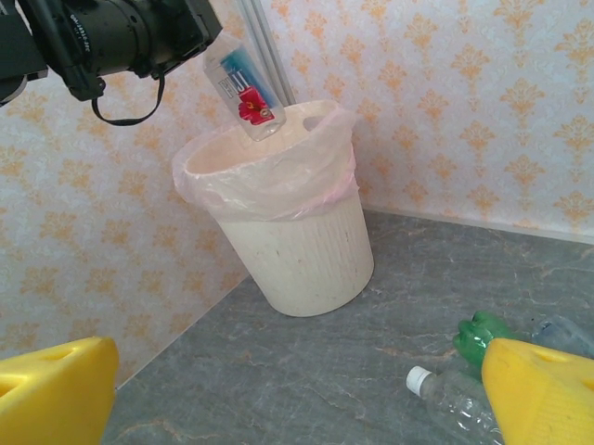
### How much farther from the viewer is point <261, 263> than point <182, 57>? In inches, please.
8.4 inches

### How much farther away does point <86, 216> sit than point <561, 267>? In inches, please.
4.0 inches

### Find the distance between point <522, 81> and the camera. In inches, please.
20.9 inches

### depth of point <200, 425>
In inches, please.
20.3 inches

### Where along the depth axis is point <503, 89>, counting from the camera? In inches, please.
21.8 inches

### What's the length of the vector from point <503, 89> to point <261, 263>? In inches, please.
18.2 inches

